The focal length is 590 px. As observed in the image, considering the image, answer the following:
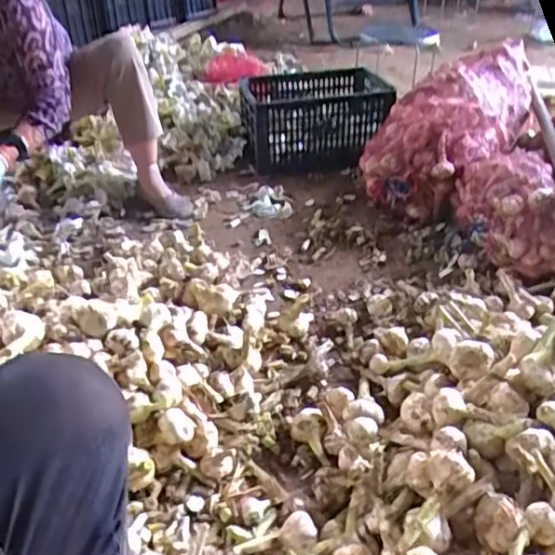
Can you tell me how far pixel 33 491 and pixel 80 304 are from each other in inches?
24.74

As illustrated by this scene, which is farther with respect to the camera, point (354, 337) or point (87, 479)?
point (354, 337)

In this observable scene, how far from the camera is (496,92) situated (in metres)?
1.723

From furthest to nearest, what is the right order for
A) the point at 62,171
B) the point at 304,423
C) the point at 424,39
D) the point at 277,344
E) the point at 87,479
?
the point at 424,39 → the point at 62,171 → the point at 277,344 → the point at 304,423 → the point at 87,479

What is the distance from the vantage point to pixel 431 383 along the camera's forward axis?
91.1 centimetres

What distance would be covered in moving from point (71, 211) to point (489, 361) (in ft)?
3.513

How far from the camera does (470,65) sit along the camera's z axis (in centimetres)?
176.5

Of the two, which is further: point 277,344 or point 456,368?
point 277,344

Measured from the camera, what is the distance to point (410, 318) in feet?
3.934

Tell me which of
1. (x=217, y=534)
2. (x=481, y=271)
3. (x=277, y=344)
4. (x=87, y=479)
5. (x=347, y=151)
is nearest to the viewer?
(x=87, y=479)

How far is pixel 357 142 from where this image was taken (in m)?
1.807

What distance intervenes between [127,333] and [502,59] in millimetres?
1501

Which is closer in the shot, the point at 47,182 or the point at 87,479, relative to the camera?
the point at 87,479

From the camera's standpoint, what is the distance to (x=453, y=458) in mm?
698

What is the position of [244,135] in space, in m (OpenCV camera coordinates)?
(-0.112, -0.481, 1.994)

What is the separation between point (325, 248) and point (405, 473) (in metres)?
0.766

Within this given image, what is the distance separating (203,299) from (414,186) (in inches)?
26.96

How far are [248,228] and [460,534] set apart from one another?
1.003 m

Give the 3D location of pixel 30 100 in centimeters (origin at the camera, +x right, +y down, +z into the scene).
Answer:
(-54.9, -39.4, 130.8)

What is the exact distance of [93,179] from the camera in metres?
1.589

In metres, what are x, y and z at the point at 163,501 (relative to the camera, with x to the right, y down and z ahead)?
(-0.167, 0.328, 0.863)

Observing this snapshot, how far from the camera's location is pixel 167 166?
174.0cm

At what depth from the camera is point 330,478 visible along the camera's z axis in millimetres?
837
